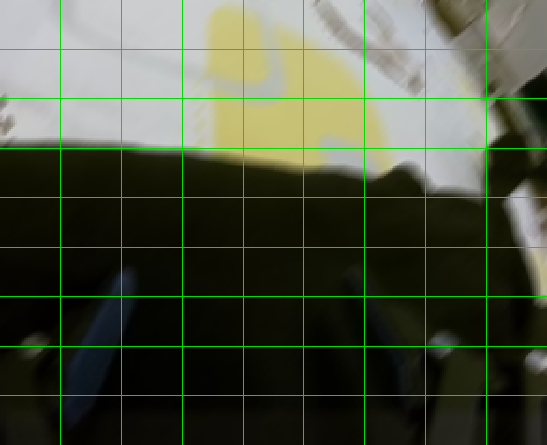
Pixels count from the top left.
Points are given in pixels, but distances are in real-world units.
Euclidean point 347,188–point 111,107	13 cm.
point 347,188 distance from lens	20 cm.
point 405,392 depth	7 cm.
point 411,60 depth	56 cm.
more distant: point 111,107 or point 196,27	Point 196,27.
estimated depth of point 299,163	21 cm.
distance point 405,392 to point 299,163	16 cm.
